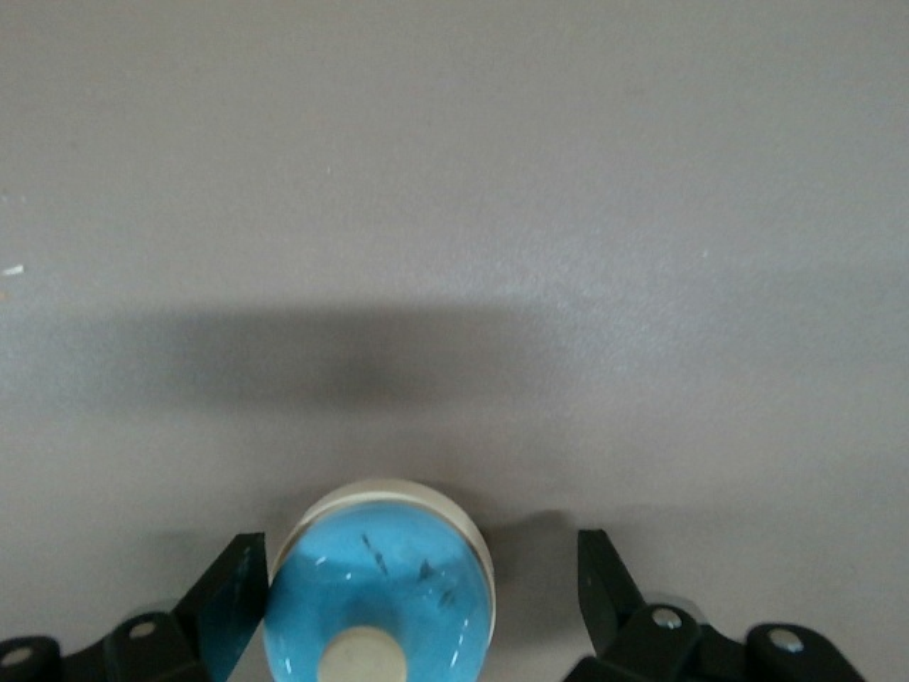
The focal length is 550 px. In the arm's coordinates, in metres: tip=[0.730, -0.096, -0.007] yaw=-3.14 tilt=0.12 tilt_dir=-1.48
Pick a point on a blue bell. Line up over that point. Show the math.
Blue bell: pixel (381, 581)
Spot straight below the gripper: (421, 543)
Gap right in the picture ≈ -0.007 m
Gap up in the picture ≈ 0.004 m
Picture right, in the arm's axes = (cos(yaw), sin(yaw)) = (cos(-3.14), sin(-3.14)) = (-1.000, -0.002)
Picture up, in the arm's axes = (-sin(yaw), cos(yaw)) = (0.002, -1.000)
Move = gap right × picture right + gap up × picture up = -0.007 × (-1.000, -0.002) + 0.004 × (0.002, -1.000) = (0.007, -0.004) m
Goal = tip + move = (0.730, -0.096) + (0.007, -0.004) = (0.737, -0.100) m
Distance to move = √(0.007² + (-0.004)²) = 0.008 m
Already lined up (within 0.02 m)? 0.008 < 0.02, so yes
